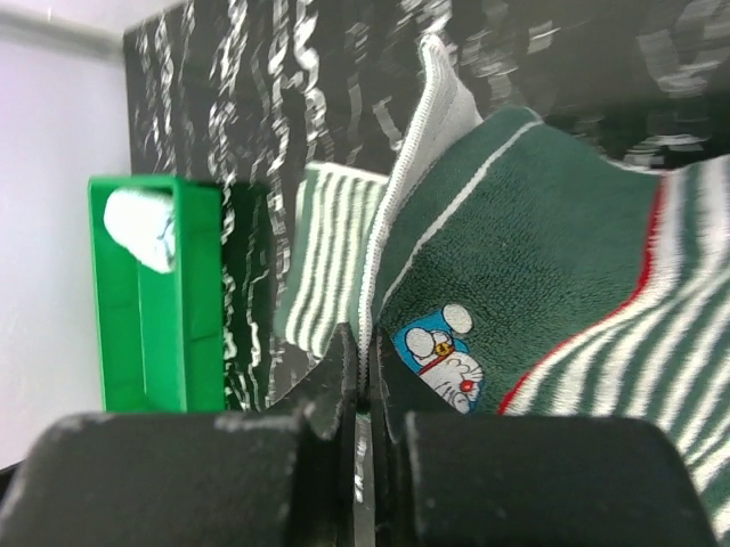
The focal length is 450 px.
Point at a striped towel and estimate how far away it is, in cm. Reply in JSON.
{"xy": [338, 198], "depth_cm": 40.3}
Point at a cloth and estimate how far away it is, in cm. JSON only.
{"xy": [138, 215], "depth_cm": 51.6}
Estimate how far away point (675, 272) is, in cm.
21.9
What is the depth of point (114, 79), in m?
0.66
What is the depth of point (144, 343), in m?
0.69
